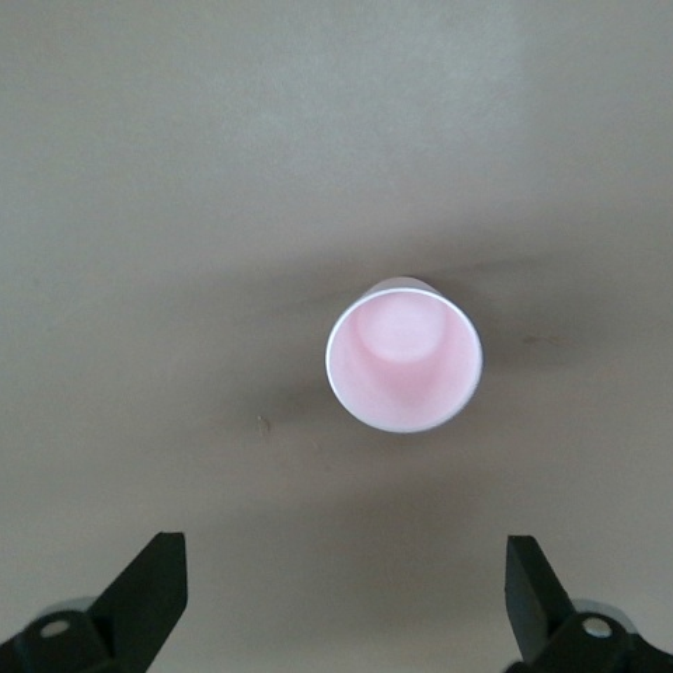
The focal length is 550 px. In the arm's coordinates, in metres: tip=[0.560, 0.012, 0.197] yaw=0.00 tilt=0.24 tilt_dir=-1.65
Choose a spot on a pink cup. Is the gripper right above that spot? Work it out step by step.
Pink cup: at (404, 349)
Going straight down, the gripper lands at: (371, 343)
Error right in the image ≈ 0.021 m
Error up in the image ≈ -0.005 m
Image right, in the arm's axes = (cos(yaw), sin(yaw)) = (cos(0.00), sin(0.00)) = (1.000, 0.000)
Image up, in the arm's axes = (-sin(yaw), cos(yaw)) = (0.000, 1.000)
Move = error right × image right + error up × image up = 0.021 × (1.000, 0.000) + (-0.005) × (0.000, 1.000) = (0.021, -0.005) m
Target = tip + move = (0.560, 0.012) + (0.021, -0.005) = (0.581, 0.007) m
Length of the move = √(0.021² + (-0.005)²) = 0.022 m
Lined up (within 0.02 m)? 0.022 ≥ 0.02, so no
